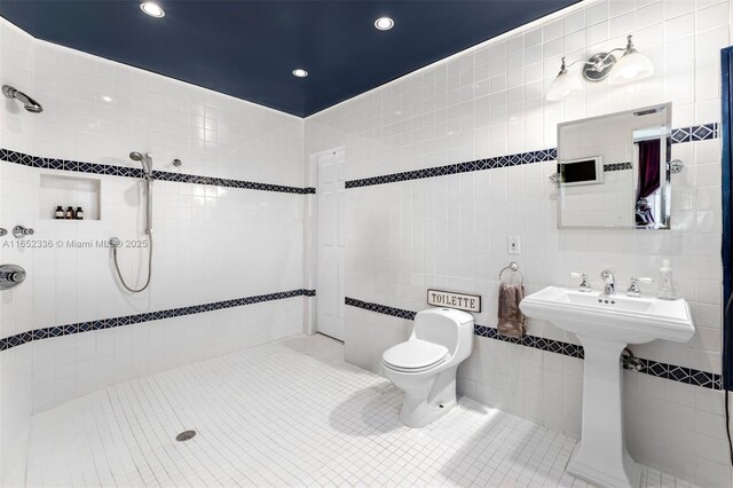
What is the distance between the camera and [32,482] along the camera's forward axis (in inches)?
64.1

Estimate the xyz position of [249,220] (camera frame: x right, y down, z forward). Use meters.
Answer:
(-1.25, -0.25, 3.52)

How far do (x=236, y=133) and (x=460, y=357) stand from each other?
2976 mm

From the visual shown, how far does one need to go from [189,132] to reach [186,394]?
7.42 ft

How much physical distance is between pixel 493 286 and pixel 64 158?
3.23 m

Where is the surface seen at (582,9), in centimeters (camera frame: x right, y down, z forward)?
(126, -136, 192)

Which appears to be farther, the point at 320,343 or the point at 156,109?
the point at 320,343

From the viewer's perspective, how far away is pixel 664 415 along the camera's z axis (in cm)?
171

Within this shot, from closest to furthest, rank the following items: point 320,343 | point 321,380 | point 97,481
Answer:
point 97,481 → point 321,380 → point 320,343

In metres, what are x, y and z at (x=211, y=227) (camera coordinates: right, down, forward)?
(-1.52, -0.16, 3.23)

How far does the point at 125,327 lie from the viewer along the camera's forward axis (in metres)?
2.72

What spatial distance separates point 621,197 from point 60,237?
369cm

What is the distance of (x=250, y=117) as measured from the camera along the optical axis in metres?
3.49

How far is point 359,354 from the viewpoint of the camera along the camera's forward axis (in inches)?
124

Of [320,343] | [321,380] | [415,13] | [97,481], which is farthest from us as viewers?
[320,343]

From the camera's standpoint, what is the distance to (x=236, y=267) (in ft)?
11.3

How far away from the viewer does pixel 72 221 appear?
2.44m

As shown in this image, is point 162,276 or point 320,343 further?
point 320,343

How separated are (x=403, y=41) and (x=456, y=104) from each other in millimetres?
577

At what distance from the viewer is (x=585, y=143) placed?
6.32 ft

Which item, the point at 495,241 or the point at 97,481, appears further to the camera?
the point at 495,241

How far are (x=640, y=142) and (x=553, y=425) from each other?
1.73 metres

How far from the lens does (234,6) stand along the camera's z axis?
6.52 feet
